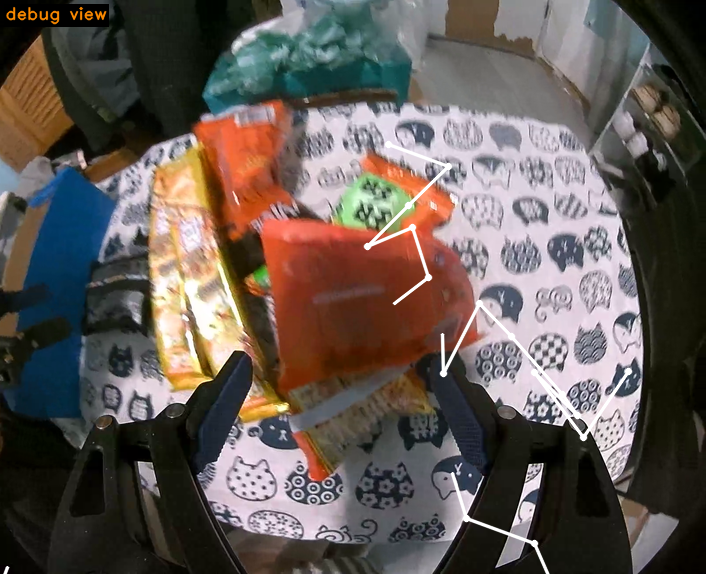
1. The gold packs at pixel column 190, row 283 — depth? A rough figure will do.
0.18 metres
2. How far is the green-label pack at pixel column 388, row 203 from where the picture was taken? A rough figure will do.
0.17 metres
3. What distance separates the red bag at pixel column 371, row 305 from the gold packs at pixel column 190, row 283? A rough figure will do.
0.13 metres
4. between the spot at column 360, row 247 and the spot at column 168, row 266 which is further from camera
the spot at column 168, row 266
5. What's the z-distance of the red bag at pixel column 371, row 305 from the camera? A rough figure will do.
0.14 metres
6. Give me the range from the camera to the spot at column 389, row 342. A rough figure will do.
0.14 metres
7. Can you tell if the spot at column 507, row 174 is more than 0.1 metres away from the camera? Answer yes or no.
yes
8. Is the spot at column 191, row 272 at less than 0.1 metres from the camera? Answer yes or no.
no
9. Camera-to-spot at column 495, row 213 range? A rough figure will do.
0.21 metres
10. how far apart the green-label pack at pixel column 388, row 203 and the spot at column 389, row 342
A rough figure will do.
0.09 metres
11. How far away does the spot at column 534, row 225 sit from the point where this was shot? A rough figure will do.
0.20 metres
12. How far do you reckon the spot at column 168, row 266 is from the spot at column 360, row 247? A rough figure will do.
0.16 metres
